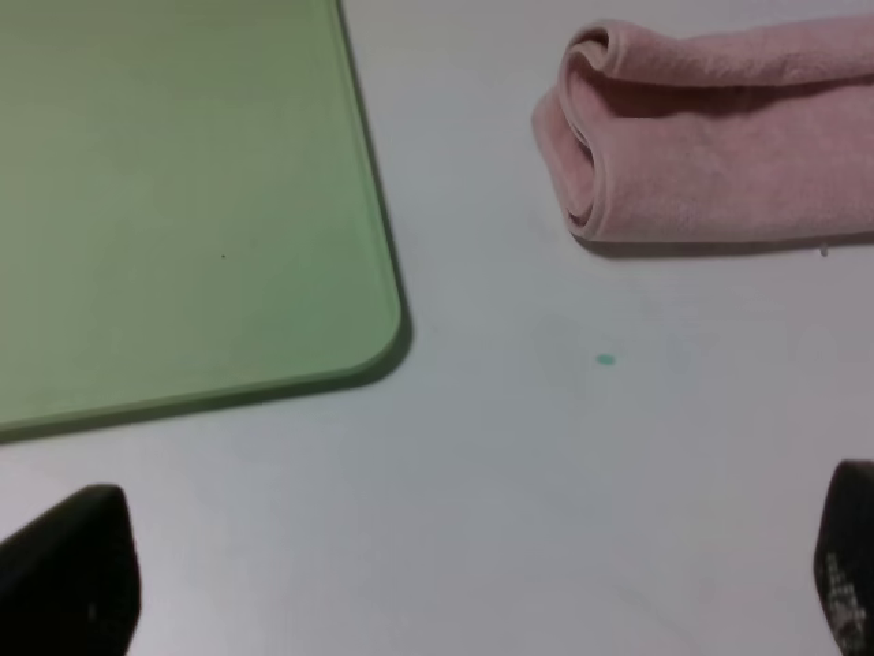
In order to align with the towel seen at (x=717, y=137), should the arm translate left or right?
Right.
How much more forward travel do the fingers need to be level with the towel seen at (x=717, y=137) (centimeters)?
29.5 centimeters from the fingertips.
